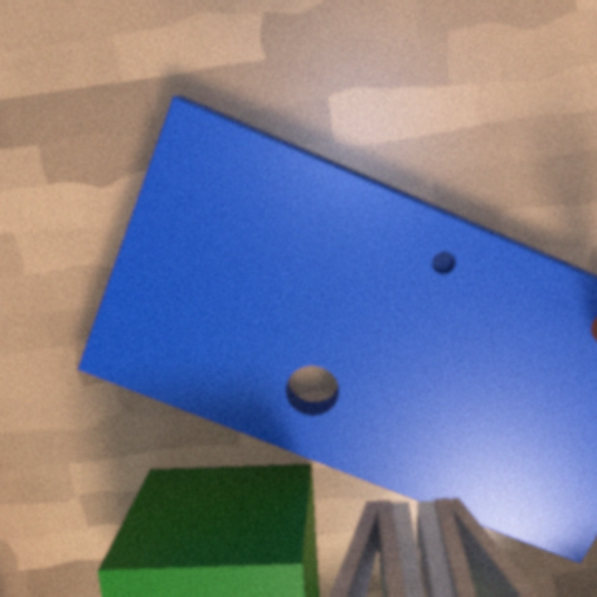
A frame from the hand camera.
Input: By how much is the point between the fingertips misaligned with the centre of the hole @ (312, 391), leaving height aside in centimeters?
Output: 2
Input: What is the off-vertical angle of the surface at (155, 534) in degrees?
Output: 0
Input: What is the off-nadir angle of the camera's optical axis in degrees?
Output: 17
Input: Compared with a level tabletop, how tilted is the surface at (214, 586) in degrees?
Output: 0
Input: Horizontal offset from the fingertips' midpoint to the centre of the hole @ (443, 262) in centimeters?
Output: 2
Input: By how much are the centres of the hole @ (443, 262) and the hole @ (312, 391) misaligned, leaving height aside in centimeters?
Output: 5
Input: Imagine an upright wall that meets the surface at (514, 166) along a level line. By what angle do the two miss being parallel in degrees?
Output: 90
